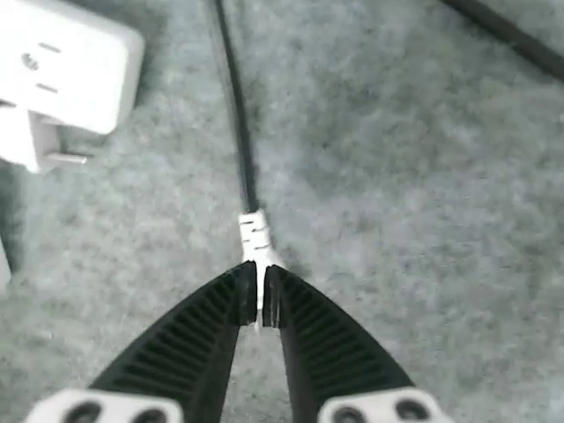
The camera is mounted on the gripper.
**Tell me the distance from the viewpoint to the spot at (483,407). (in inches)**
7.7

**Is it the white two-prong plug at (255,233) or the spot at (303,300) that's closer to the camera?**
spot at (303,300)

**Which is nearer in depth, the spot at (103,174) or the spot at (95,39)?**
spot at (95,39)

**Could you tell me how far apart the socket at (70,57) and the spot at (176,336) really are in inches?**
3.4

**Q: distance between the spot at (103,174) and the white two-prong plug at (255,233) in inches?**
2.4

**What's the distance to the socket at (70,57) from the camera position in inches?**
4.6

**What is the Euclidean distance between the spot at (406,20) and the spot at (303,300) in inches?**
3.6

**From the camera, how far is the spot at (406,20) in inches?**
4.9

